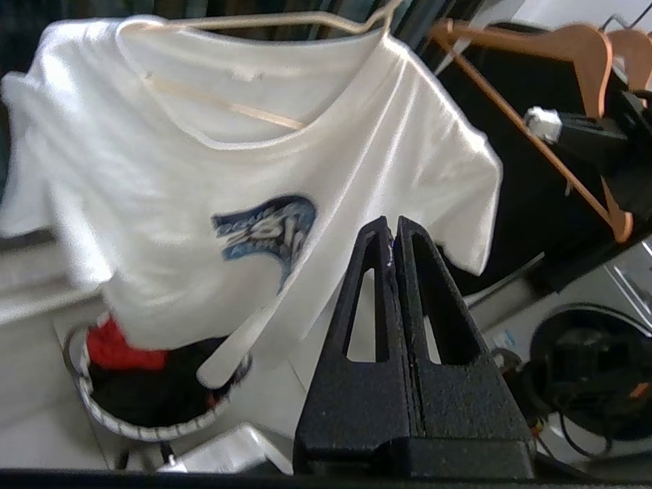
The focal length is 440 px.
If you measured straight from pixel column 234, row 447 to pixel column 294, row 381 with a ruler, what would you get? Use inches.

~13.4 in.

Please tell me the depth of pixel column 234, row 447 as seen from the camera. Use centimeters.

~112.4 cm.

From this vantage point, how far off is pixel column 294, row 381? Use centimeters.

~143.0 cm.

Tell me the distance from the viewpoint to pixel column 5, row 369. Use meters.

~1.274 m.

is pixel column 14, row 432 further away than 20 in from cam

Yes.

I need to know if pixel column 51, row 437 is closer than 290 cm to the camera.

Yes.

